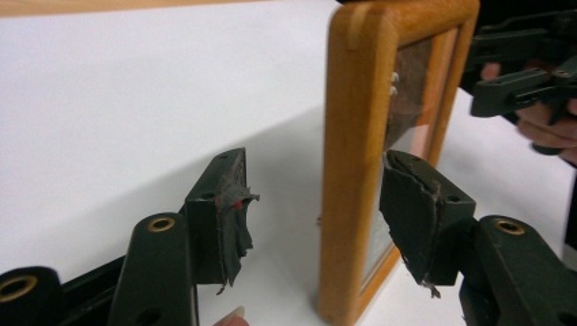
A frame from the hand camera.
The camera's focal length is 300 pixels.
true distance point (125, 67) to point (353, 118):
0.252 m
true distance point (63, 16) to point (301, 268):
0.332 m
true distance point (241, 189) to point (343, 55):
0.056 m
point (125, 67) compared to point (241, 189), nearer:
point (241, 189)
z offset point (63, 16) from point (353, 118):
0.186 m
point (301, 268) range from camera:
0.202 m
